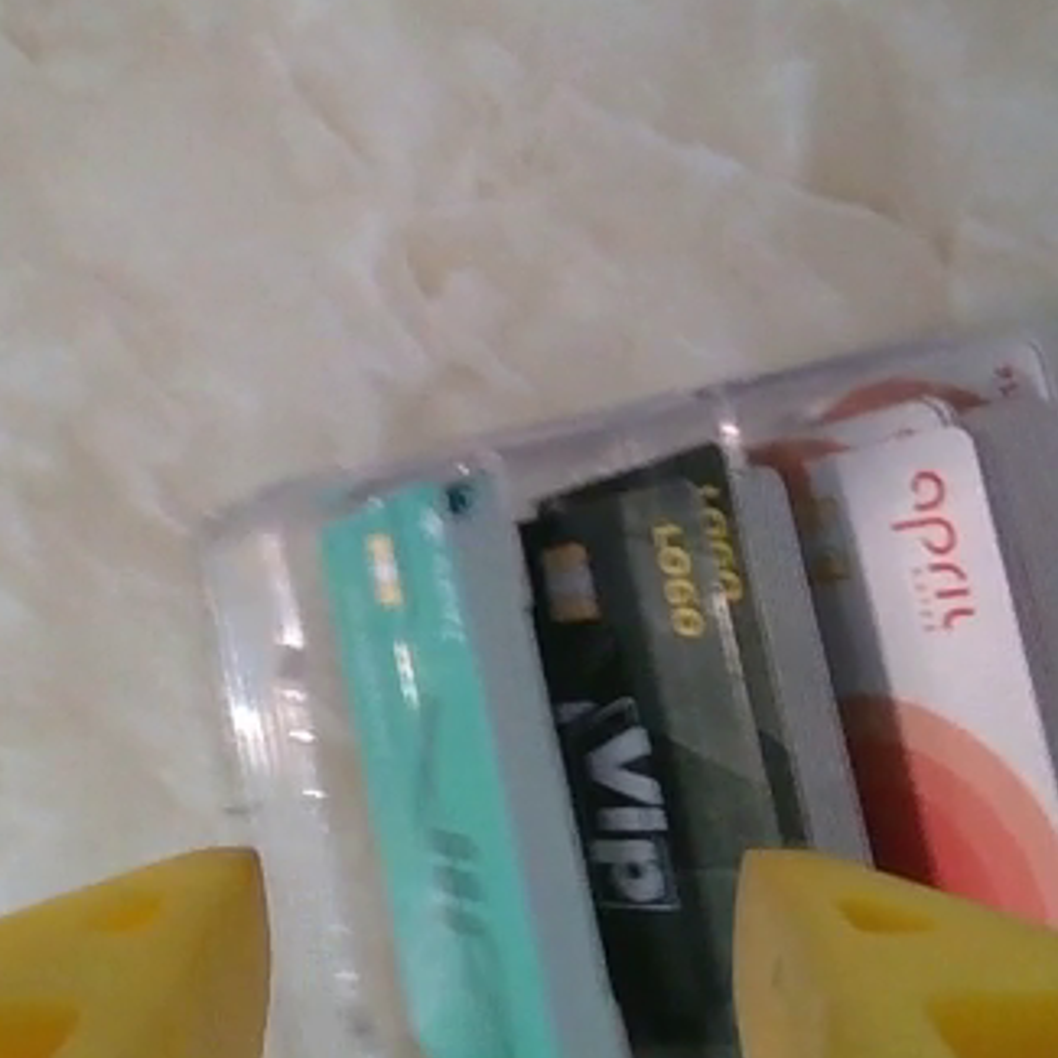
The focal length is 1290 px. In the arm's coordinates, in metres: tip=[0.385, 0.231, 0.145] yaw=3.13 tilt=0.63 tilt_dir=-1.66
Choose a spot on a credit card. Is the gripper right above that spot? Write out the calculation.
Credit card: pixel (502, 971)
Where the gripper would land: (469, 800)
Gap right in the picture ≈ 0.004 m
Gap up in the picture ≈ -0.023 m
Picture right, in the arm's axes = (cos(yaw), sin(yaw)) = (cos(3.13), sin(3.13)) = (-1.000, 0.012)
Picture up, in the arm's axes = (-sin(yaw), cos(yaw)) = (-0.012, -1.000)
Move = gap right · picture right + gap up · picture up = 0.004 · (-1.000, 0.012) + (-0.023) · (-0.012, -1.000) = (-0.004, 0.023) m
New position = tip + move = (0.385, 0.231) + (-0.004, 0.023) = (0.381, 0.254) m
Length of the move = √((-0.004)² + 0.023²) = 0.023 m
Lined up (within 0.02 m)? 0.023 ≥ 0.02, so no
